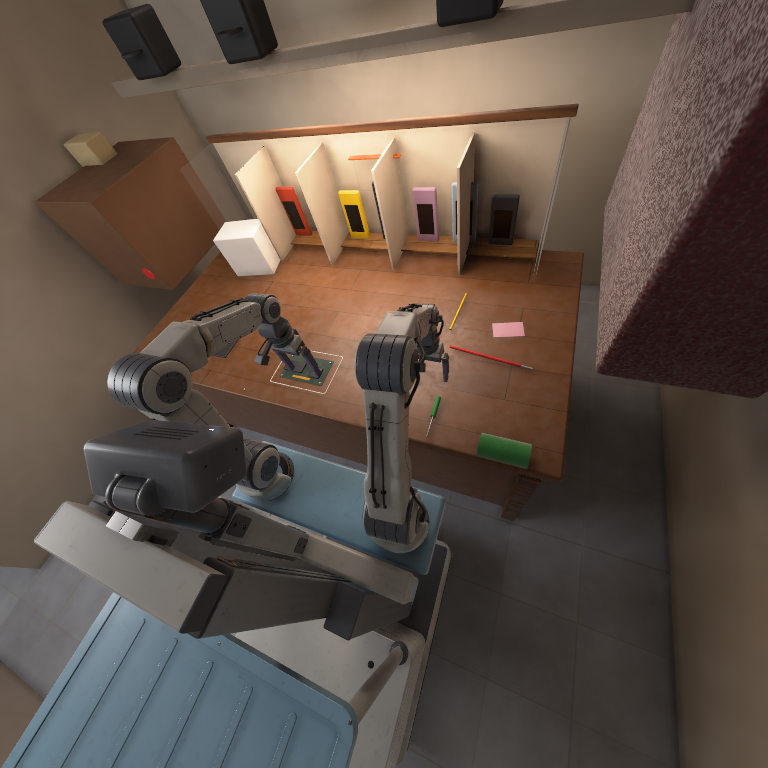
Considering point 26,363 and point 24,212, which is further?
point 26,363

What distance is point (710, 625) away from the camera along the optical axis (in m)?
1.08

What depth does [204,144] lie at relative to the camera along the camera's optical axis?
2324 mm

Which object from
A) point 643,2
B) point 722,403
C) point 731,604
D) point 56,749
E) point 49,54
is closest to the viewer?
point 56,749

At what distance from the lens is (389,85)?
1.68 meters

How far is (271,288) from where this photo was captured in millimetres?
1660

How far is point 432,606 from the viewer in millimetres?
1270

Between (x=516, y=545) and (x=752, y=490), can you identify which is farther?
(x=516, y=545)

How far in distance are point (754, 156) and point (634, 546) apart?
148.5 centimetres

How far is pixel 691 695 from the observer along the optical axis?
3.623ft

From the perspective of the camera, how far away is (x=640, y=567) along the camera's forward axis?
1.39 metres

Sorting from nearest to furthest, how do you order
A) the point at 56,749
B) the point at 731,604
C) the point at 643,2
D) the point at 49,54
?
the point at 56,749
the point at 643,2
the point at 731,604
the point at 49,54

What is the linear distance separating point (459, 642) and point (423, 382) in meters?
1.10

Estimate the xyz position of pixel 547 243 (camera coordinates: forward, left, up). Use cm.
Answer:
(209.0, -103.4, 88.8)

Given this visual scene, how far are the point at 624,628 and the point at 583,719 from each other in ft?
1.15

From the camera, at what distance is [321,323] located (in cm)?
145.6

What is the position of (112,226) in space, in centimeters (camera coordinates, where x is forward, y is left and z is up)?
(151.9, 124.7, 72.4)

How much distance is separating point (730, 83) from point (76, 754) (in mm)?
1489

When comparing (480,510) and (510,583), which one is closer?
(510,583)

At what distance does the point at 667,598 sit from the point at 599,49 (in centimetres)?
223.0

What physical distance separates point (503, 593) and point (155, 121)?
3203 mm

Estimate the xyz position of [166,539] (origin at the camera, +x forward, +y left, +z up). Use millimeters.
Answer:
(370, 244, -174)

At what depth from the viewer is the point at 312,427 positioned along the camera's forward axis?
153.5cm
